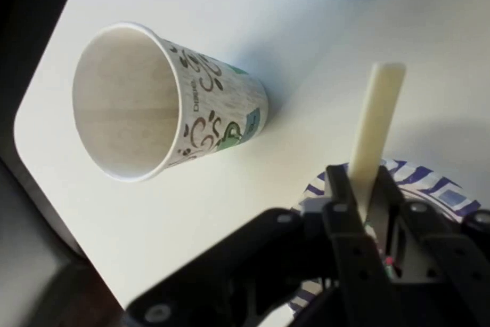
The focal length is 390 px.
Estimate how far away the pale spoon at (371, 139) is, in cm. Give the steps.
True span ~ 1.1 cm
Endpoints: (355, 136), (384, 143)
Span in the image = sqrt((384 - 355)**2 + (143 - 136)**2) = 30 px
Depth = focal length * true span / span in the image = 390 * 1.1 / 30 = 14.3 cm
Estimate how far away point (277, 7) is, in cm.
29.6
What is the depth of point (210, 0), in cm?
32.3
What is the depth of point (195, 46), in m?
0.34
